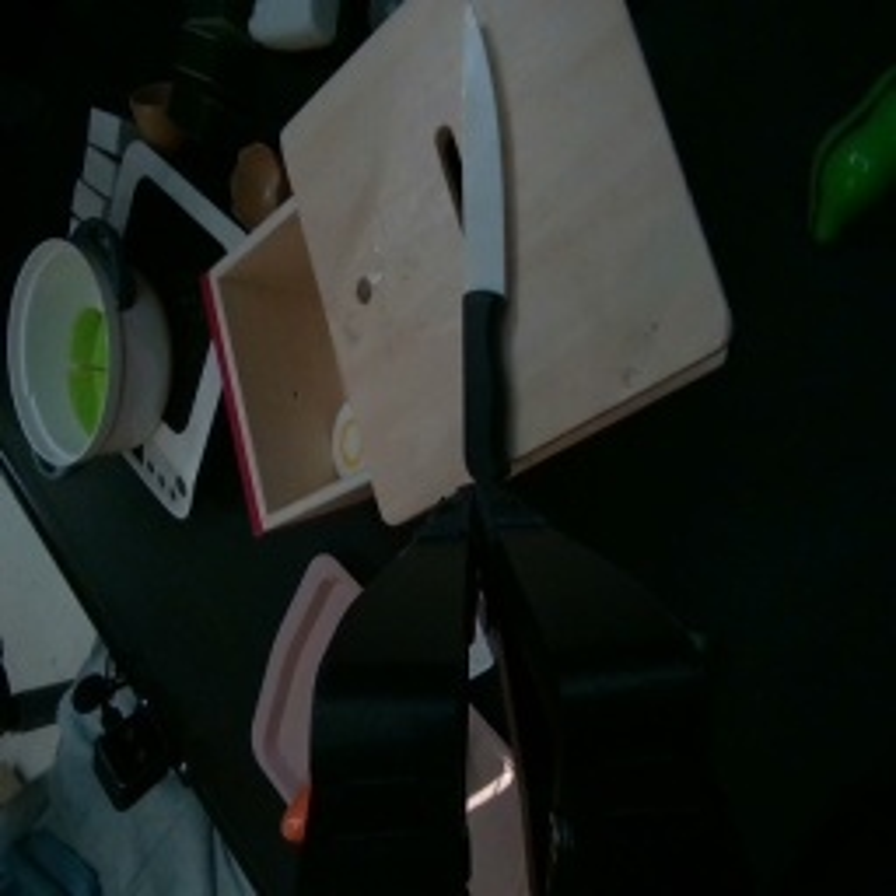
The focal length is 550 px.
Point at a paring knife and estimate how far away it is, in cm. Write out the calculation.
Pixel: (484, 176)
Edge pixels: (467, 245), (502, 245)
Size in pixels = 502 − 467 = 35 px
Actual size ≈ 1.4 cm
Depth = focal length × actual size / size in pixels = 550 × 1.4 / 35 = 22.0 cm
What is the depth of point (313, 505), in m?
0.278
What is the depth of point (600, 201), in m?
0.189
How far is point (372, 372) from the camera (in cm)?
23.9
